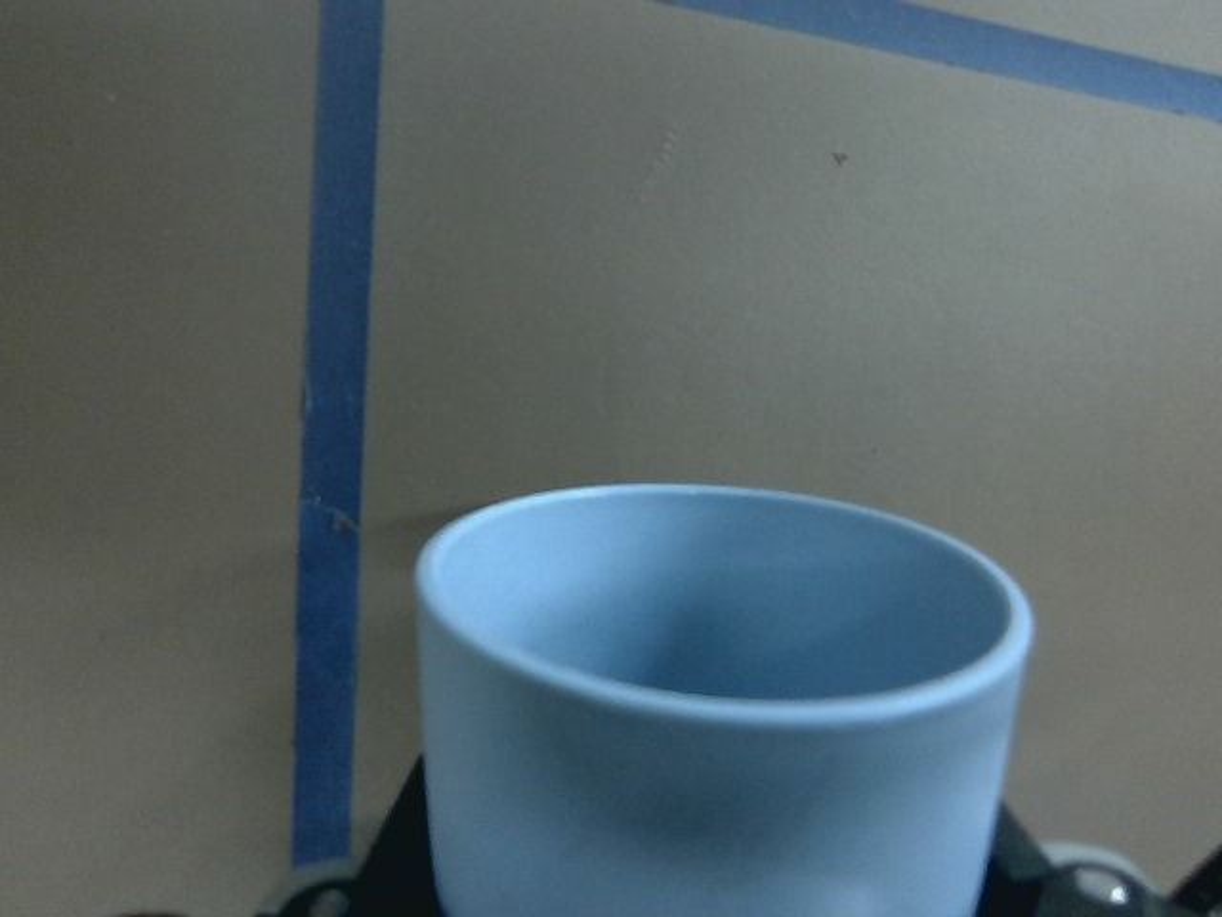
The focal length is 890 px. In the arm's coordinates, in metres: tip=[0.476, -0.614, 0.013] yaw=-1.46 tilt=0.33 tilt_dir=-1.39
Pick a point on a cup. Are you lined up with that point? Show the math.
Cup: at (766, 679)
Where the gripper would land: (653, 751)
Gap right in the picture: about 0.019 m
Gap up in the picture: about 0.016 m
Picture right, in the arm's axes = (cos(yaw), sin(yaw)) = (cos(-1.46), sin(-1.46)) = (0.111, -0.994)
Picture up, in the arm's axes = (-sin(yaw), cos(yaw)) = (0.994, 0.111)
Move = gap right * picture right + gap up * picture up = 0.019 * (0.111, -0.994) + 0.016 * (0.994, 0.111) = (0.018, -0.017) m
Target = tip + move = (0.476, -0.614) + (0.018, -0.017) = (0.494, -0.631) m
Length of the move = sqrt(0.018^2 + (-0.017)^2) = 0.025 m
Lined up (within 0.02 m)? 0.025 >= 0.02, so no
